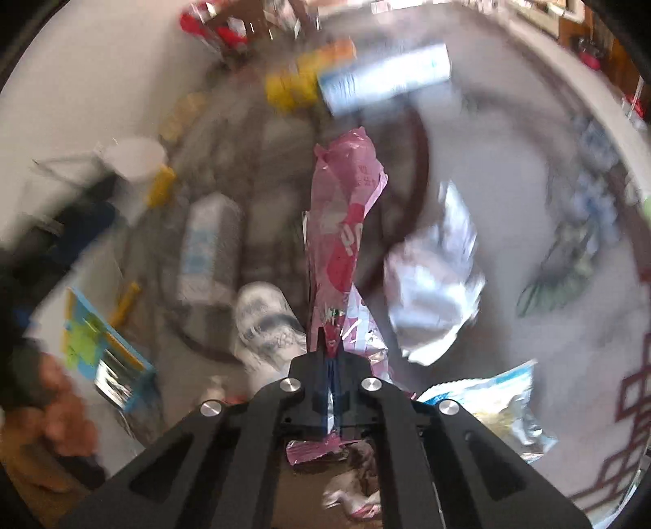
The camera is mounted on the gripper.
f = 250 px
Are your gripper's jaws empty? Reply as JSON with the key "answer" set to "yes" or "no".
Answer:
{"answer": "no"}
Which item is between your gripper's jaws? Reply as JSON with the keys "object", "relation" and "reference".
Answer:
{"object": "pink plastic wrapper", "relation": "between", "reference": "gripper jaws"}
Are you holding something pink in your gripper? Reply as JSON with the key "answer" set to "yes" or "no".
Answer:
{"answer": "yes"}
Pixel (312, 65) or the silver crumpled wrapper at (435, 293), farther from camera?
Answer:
pixel (312, 65)
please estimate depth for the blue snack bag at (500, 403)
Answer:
10.9 cm
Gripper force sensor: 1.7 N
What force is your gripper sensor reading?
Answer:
1.7 N
